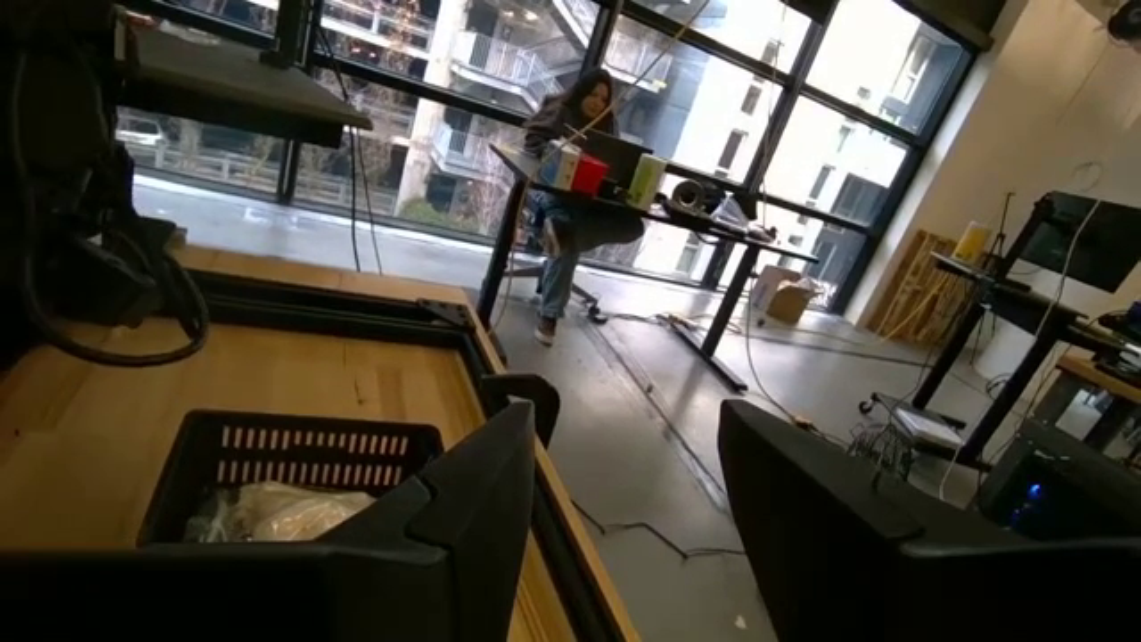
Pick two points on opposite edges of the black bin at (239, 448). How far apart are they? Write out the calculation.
Actual size ≈ 15.1 cm
Edges: (157, 483), (414, 424)
Size in the image = sqrt((414 - 157)^2 + (483 - 424)^2) = 264 px
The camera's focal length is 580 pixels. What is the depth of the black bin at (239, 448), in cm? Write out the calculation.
Depth = focal length * actual size / size in the image = 580 * 15.1 / 264 = 33.2 cm
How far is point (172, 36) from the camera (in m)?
1.06
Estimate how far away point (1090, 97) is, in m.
4.68
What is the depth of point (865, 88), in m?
4.32
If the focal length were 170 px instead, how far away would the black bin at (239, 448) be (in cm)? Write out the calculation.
Depth = focal length * actual size / size in the image = 170 * 15.1 / 264 = 9.7 cm
